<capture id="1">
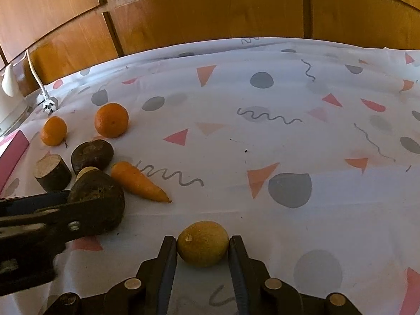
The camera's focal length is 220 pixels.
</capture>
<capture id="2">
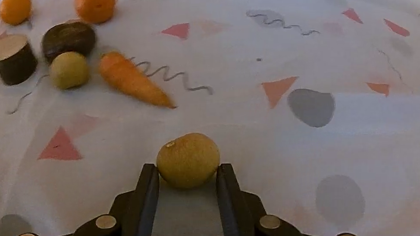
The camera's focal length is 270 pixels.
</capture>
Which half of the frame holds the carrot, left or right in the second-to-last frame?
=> left
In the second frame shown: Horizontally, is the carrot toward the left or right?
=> left
